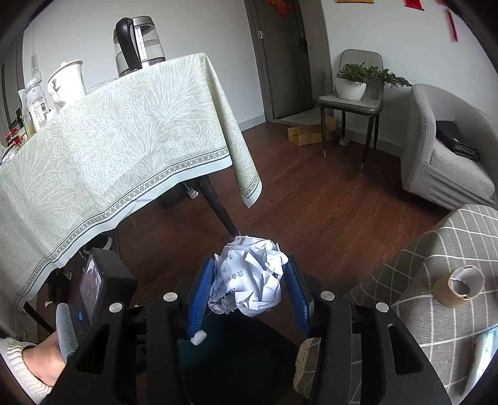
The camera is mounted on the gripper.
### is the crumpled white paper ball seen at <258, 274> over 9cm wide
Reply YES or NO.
NO

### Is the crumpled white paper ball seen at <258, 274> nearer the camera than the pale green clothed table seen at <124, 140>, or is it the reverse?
the crumpled white paper ball

